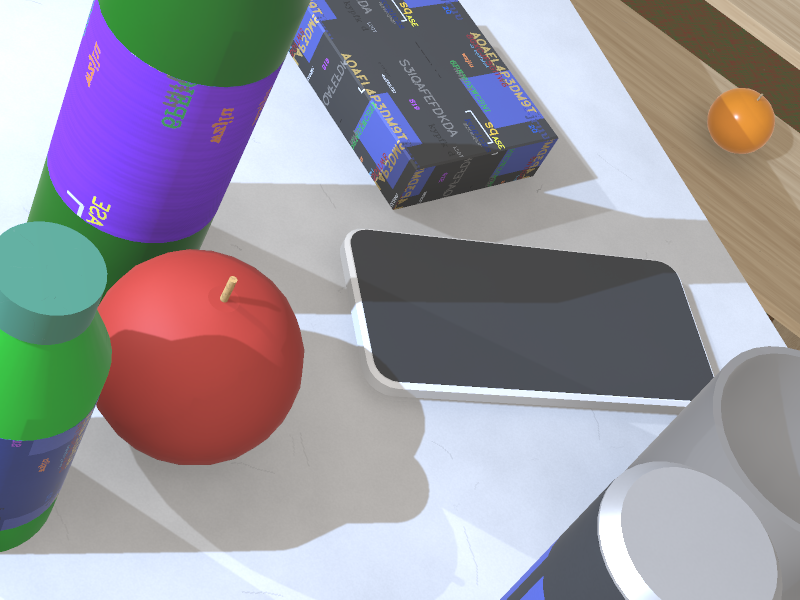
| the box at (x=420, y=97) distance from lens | 60.9 centimeters |
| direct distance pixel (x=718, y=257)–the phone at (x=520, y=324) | 12.8 centimeters |
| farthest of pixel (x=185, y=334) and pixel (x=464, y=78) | pixel (x=464, y=78) |
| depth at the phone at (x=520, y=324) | 57.9 centimeters |
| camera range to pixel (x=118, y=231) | 48.7 centimeters |
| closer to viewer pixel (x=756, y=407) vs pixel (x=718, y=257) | pixel (x=756, y=407) |
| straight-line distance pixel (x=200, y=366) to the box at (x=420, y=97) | 20.2 centimeters |
